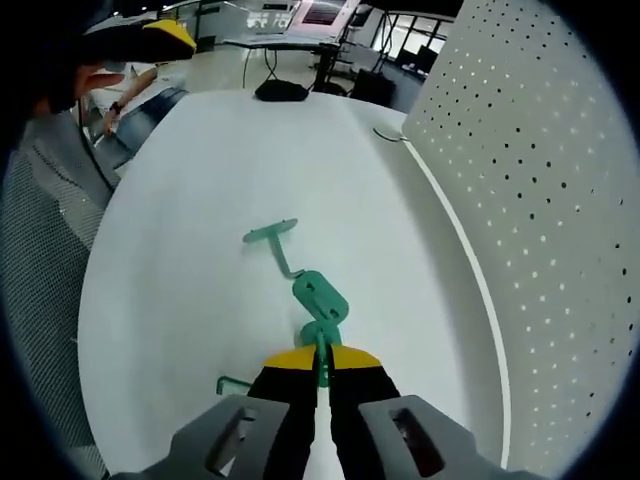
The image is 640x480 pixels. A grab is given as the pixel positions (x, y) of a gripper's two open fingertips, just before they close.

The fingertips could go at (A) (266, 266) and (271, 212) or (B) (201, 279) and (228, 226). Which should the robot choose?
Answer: A

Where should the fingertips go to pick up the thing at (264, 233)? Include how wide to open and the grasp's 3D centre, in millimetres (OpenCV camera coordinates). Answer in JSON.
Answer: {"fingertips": [[260, 264], [279, 214]], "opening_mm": 50, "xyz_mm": [-42, -8, 166]}

